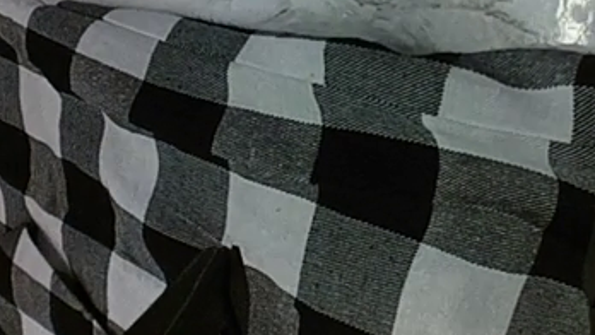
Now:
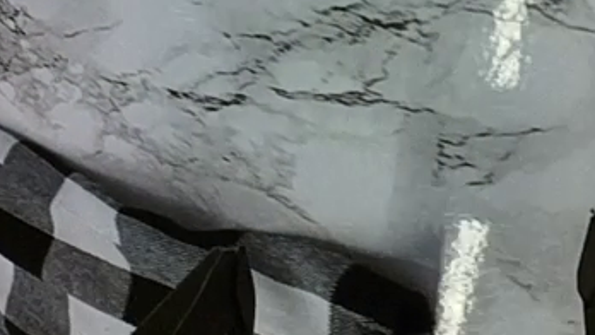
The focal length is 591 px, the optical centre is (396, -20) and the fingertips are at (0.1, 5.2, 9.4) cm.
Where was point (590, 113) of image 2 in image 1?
out of view
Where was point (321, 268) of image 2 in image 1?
[556, 62]
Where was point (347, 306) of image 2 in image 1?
[594, 84]
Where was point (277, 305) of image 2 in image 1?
[511, 106]
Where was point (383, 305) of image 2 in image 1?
out of view
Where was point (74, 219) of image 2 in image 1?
[260, 73]
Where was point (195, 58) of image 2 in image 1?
out of view
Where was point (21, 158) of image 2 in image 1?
[189, 30]
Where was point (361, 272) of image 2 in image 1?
out of view
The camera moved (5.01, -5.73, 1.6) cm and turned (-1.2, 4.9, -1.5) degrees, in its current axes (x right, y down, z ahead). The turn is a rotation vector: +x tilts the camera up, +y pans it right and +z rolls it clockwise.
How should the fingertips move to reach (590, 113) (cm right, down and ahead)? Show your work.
Same point in image 1: out of view, so can't triangulate
Estimated depth ≈ 13.6 cm
Right of the camera ≈ 4.7 cm
Down from the camera ≈ 3.2 cm
Offset = (right, down, depth) − fingertips = (4.7, 3.2, 13.6) − (0.1, 5.2, 9.4) = (4.6, -2.0, 4.2) cm
Between the fingers? no
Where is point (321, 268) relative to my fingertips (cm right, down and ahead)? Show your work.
Same point in image 1: (556, 62)
Lens distortion: too large to triangulate
Estimated depth ≈ 14.4 cm
Right of the camera ≈ -2.0 cm
Down from the camera ≈ 7.7 cm
Offset = (right, down, depth) − fingertips = (-2.0, 7.7, 14.4) − (0.1, 5.2, 9.4) = (-2.1, 2.5, 5.0) cm
Between the fingers? no
